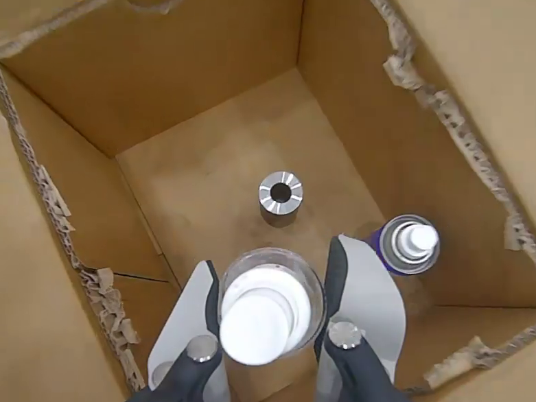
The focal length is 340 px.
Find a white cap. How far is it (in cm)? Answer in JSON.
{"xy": [417, 240], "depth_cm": 21.6}
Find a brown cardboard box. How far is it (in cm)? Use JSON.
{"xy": [438, 53], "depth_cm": 18.8}
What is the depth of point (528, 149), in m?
0.180
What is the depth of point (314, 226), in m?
0.331
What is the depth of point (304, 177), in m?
0.337
